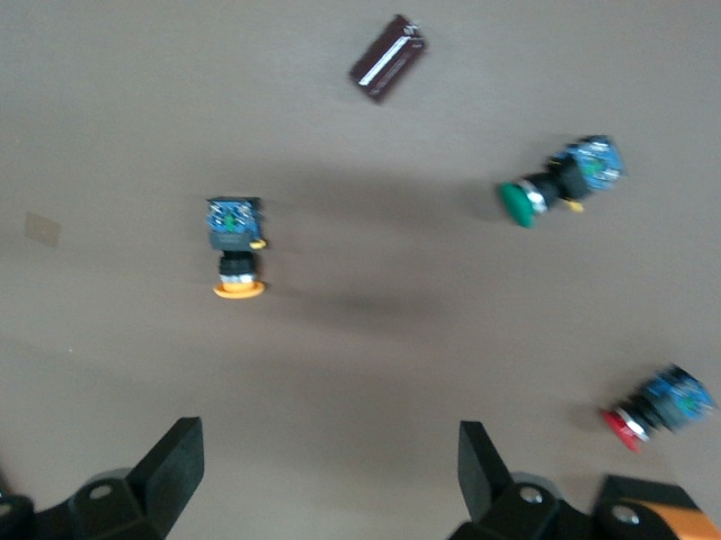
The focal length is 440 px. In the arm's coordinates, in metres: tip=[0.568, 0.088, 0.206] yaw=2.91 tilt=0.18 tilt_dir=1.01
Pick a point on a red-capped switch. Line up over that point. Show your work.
Red-capped switch: at (659, 407)
Spot straight below the gripper: (362, 270)
Offset right in the image ≈ 0.251 m
Offset up in the image ≈ -0.115 m
Image right, in the arm's axes = (cos(yaw), sin(yaw)) = (cos(2.91), sin(2.91)) = (-0.973, 0.230)
Image up, in the arm's axes = (-sin(yaw), cos(yaw)) = (-0.230, -0.973)
Move = offset right × image right + offset up × image up = 0.251 × (-0.973, 0.230) + (-0.115) × (-0.230, -0.973) = (-0.218, 0.170) m
New position = tip + move = (0.568, 0.088) + (-0.218, 0.170) = (0.350, 0.258) m
Length of the move = √((-0.218)² + 0.170²) = 0.276 m
Lined up before the move (within 0.02 m)? 0.276 ≥ 0.02, so no
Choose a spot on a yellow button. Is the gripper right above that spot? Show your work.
Yellow button: at (236, 253)
Spot straight below the gripper: (362, 270)
Offset right in the image ≈ -0.099 m
Offset up in the image ≈ 0.020 m
Image right, in the arm's axes = (cos(yaw), sin(yaw)) = (cos(2.91), sin(2.91)) = (-0.973, 0.230)
Image up, in the arm's axes = (-sin(yaw), cos(yaw)) = (-0.230, -0.973)
Move = offset right × image right + offset up × image up = -0.099 × (-0.973, 0.230) + 0.020 × (-0.230, -0.973) = (0.092, -0.042) m
New position = tip + move = (0.568, 0.088) + (0.092, -0.042) = (0.660, 0.046) m
Length of the move = √(0.092² + (-0.042)²) = 0.101 m
Lined up (within 0.02 m)? 0.101 ≥ 0.02, so no
